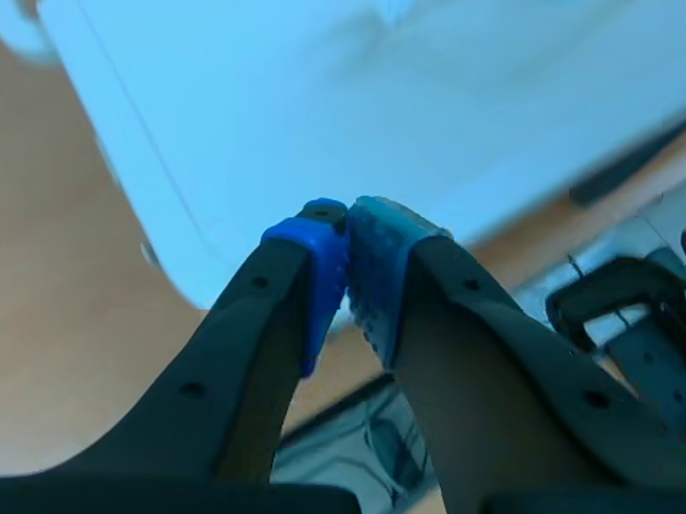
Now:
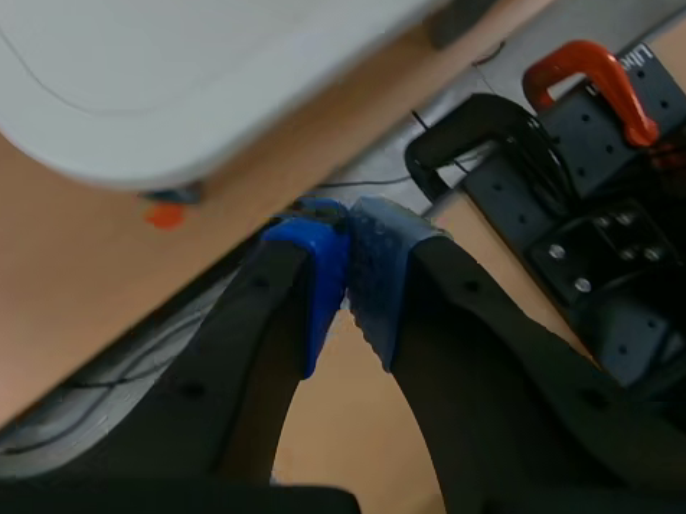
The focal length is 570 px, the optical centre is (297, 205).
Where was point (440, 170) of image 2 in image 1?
[586, 325]
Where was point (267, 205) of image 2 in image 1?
hidden
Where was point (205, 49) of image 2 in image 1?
hidden
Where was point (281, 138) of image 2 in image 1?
hidden
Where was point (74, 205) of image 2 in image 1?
hidden
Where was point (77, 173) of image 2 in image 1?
hidden
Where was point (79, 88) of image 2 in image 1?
[241, 248]
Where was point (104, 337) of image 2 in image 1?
hidden
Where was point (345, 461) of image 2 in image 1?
out of view
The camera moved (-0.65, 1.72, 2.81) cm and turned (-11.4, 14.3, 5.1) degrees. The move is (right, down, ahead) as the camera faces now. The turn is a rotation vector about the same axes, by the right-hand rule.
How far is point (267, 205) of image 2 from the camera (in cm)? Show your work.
Match in image 1: hidden, so can't triangulate
Depth ≈ 43.2 cm
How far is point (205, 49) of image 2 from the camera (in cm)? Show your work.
Match in image 1: hidden, so can't triangulate
Depth ≈ 20.3 cm
